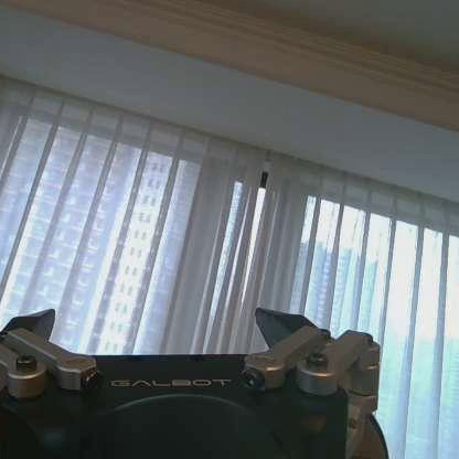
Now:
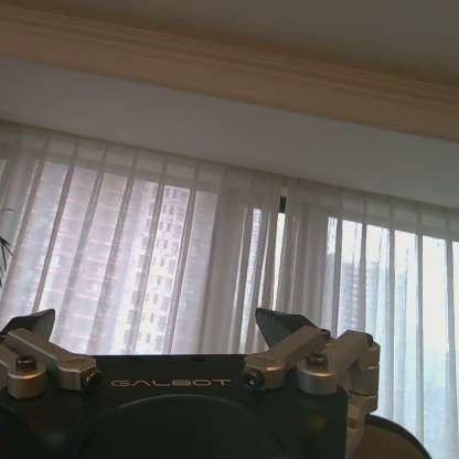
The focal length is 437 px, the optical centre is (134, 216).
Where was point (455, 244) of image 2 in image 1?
[426, 230]
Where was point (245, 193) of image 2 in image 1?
[228, 166]
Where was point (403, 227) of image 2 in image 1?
[378, 211]
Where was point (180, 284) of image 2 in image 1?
[155, 255]
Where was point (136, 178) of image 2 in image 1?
[119, 142]
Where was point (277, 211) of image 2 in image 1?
[258, 186]
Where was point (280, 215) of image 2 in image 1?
[261, 190]
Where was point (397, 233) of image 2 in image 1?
[373, 216]
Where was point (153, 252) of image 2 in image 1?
[133, 220]
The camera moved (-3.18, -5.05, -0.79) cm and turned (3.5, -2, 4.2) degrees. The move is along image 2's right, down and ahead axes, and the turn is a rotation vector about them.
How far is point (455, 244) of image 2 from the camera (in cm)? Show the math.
Same point in image 1: (426, 230)
Lens distortion: small
Without the rotation = (426, 230) rotated by (-3.5, 2, -4.2) degrees = (451, 235)
Shift in y = 235 − 244 = -9 px, too small to triangulate
Depth by eye ≈ 265.8 cm
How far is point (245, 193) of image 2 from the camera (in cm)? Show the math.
Same point in image 1: (228, 166)
Lens distortion: small
Without the rotation = (228, 166) rotated by (-3.5, 2, -4.2) degrees = (241, 185)
Shift in y = 185 − 193 = -8 px, too small to triangulate
Depth by eye ≈ 269.6 cm
